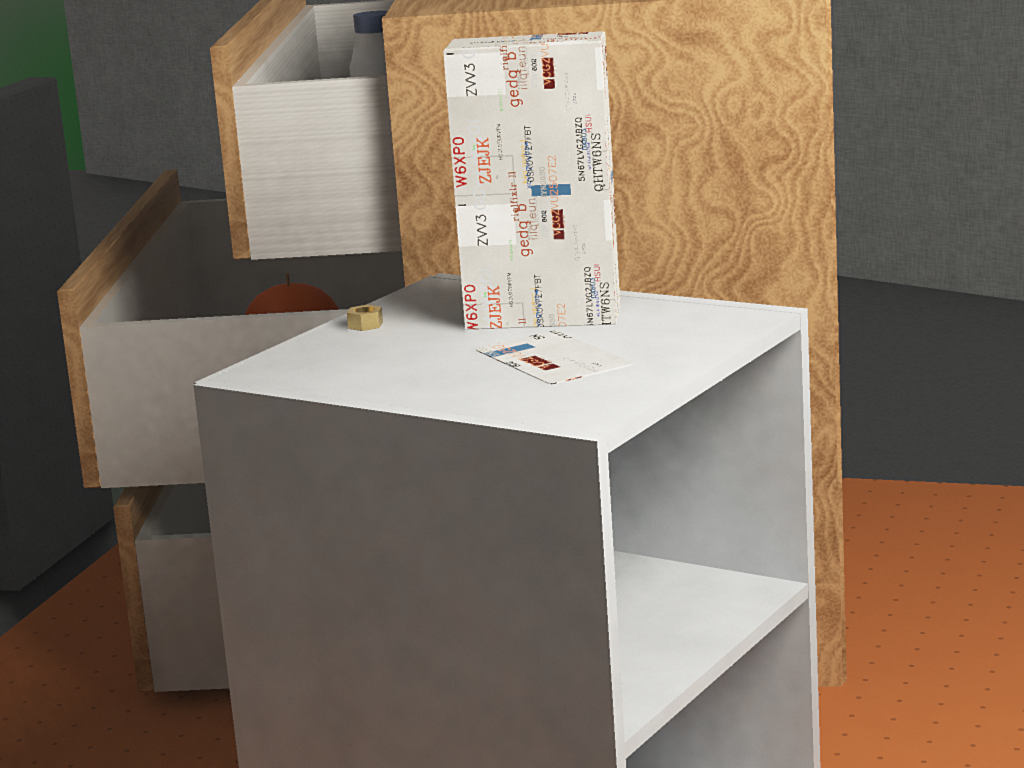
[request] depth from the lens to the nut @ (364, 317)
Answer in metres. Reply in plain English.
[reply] Roughly 1.29 m from the viewpoint.
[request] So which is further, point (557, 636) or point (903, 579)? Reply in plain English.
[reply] Farther: point (903, 579)
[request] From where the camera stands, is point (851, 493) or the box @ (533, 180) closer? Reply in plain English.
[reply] Pretty sure it's the box @ (533, 180).
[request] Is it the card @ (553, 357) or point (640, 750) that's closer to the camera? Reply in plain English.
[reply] The card @ (553, 357) is nearer.
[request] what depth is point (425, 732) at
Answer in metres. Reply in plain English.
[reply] Close to 1.20 m.
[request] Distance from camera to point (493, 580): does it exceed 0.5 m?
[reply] Yes
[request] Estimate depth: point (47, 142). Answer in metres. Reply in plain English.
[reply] 3.72 m from the camera.
